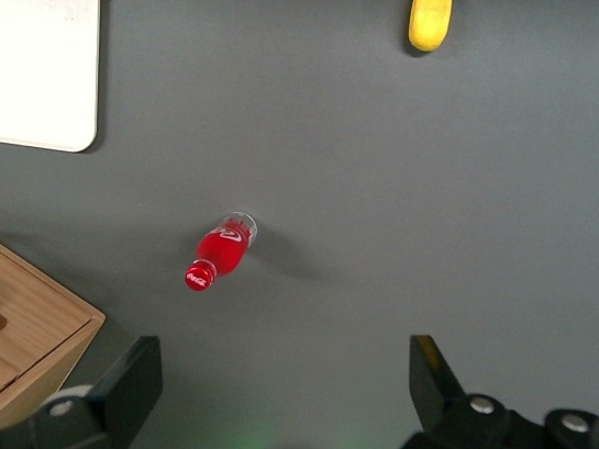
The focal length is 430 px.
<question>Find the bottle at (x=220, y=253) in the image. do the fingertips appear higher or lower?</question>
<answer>Lower</answer>
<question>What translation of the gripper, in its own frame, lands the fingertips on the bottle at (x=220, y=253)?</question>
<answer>Left: 3.5 inches, down: 1.9 inches, forward: 12.5 inches</answer>
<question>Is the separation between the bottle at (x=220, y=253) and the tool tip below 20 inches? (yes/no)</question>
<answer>Yes</answer>
